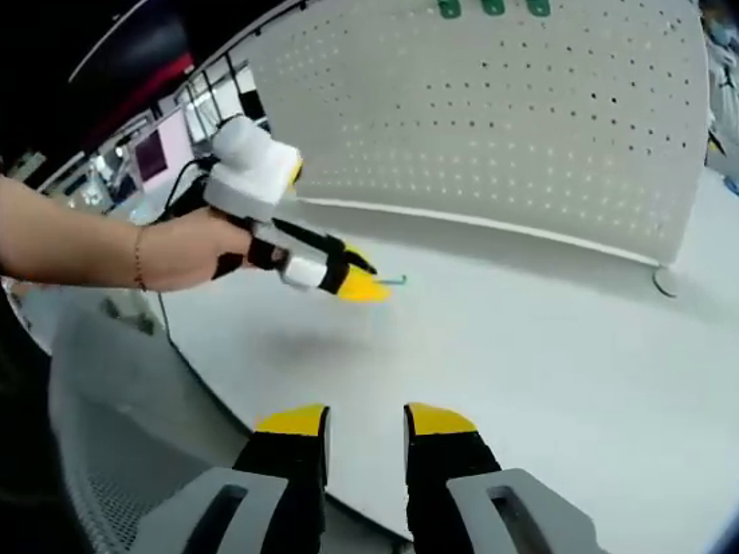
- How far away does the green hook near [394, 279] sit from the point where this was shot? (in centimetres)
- 35.0 centimetres.
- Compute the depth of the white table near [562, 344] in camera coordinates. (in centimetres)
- About 22.6 centimetres.
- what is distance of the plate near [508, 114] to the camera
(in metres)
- Roughly 0.267 metres from the viewpoint.
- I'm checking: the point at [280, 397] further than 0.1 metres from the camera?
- yes
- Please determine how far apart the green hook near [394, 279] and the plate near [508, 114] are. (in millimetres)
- The distance is about 250 millimetres.
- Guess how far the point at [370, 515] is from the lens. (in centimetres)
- Around 15.9 centimetres.
